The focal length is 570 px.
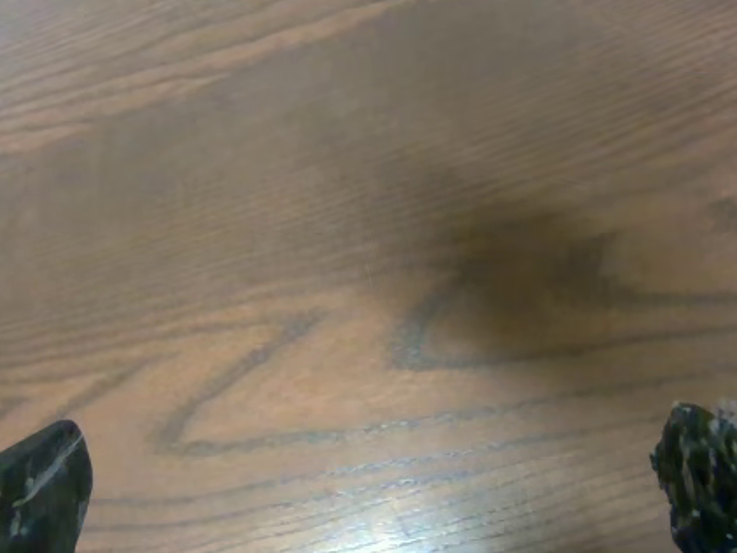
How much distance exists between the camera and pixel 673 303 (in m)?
0.27

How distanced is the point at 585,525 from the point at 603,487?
0.02 meters

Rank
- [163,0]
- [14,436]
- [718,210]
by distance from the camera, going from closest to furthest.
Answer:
[718,210] < [14,436] < [163,0]

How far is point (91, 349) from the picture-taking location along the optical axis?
13.41 inches

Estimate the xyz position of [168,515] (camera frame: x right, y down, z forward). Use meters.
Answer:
(-0.106, 0.126, 0.300)

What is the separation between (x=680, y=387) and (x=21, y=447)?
0.26 m

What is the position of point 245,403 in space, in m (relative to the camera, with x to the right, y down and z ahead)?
(-0.066, 0.069, 0.308)

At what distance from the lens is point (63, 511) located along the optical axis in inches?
3.49

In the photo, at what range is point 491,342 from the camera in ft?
0.94

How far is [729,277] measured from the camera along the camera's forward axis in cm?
26.9

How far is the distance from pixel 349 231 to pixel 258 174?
0.07 m

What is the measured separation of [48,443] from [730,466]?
0.323 ft

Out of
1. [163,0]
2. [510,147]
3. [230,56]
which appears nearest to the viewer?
[510,147]

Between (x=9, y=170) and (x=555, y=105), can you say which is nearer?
(x=555, y=105)

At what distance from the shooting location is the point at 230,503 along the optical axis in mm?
294

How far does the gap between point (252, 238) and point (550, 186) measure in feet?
0.56

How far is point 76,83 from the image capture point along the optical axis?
1.347ft

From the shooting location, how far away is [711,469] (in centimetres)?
8.2

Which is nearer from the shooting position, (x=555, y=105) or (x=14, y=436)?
(x=555, y=105)

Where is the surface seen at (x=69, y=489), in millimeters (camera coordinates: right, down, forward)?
(-48, 34, 90)

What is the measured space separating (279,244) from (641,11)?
0.25 m

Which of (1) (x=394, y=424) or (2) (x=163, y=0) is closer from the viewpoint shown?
(1) (x=394, y=424)

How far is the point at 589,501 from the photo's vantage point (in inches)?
10.11
